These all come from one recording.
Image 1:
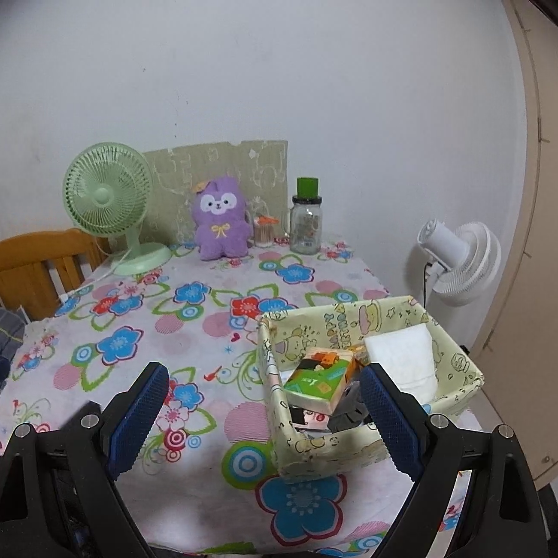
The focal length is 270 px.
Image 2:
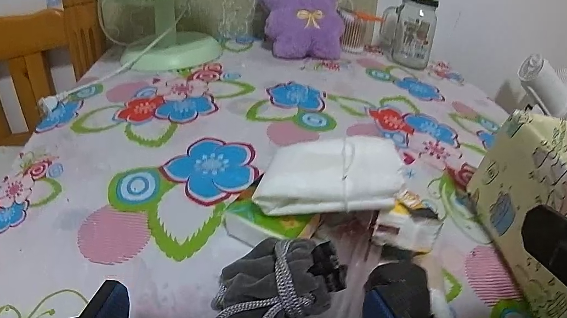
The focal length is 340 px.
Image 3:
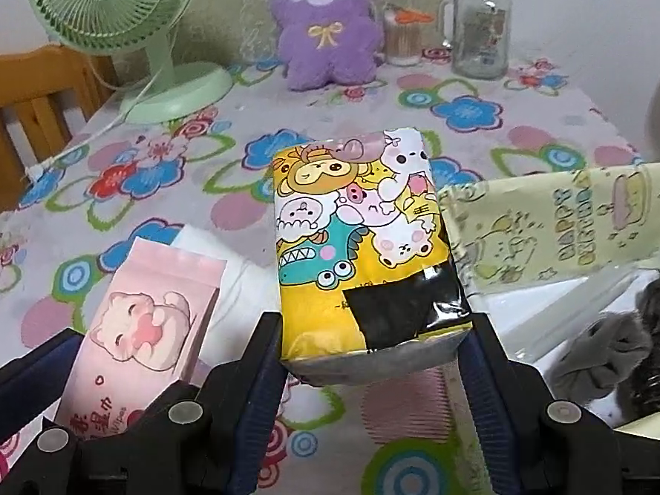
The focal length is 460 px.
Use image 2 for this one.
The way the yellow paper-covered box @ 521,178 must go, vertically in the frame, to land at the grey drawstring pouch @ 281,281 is down.
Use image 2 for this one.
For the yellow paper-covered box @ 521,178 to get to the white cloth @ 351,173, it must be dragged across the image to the left.
